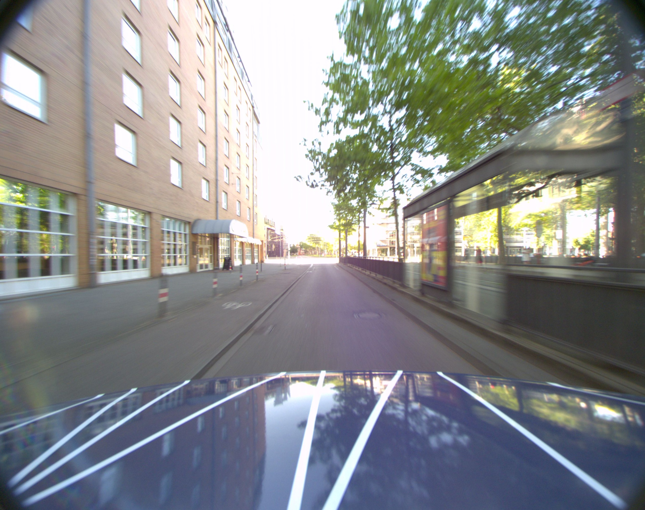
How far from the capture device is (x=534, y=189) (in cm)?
449

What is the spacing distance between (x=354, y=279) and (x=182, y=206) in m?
12.7

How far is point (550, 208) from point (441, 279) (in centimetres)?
4231

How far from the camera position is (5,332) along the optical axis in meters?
4.60

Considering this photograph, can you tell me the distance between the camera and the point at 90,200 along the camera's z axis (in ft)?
30.2

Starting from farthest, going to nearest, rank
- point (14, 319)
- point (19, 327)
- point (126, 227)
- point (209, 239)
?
point (209, 239) → point (126, 227) → point (14, 319) → point (19, 327)

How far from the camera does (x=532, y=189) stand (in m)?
4.46

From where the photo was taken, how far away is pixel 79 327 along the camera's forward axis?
5.00 m

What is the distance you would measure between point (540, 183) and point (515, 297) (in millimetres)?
2977

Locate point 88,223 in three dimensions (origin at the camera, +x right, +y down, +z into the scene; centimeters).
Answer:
(-957, -139, 920)

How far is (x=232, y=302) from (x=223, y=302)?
0.94 ft

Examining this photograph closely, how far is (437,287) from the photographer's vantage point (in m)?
4.95

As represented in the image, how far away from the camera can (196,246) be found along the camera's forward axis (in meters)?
17.3

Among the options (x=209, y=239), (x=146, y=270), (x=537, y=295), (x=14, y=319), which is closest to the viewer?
(x=537, y=295)

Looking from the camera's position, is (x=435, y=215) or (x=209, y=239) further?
(x=209, y=239)

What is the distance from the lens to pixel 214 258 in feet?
67.4

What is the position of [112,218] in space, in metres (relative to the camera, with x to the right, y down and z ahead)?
(-9.90, -1.85, 10.63)

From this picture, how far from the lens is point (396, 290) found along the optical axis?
767 centimetres

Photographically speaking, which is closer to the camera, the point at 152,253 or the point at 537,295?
the point at 537,295

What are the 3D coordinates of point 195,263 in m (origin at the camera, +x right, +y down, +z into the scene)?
(-9.72, 0.46, 17.24)

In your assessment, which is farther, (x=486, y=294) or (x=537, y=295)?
(x=486, y=294)

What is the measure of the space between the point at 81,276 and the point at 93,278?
36 cm

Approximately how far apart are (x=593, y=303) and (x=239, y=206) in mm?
28661
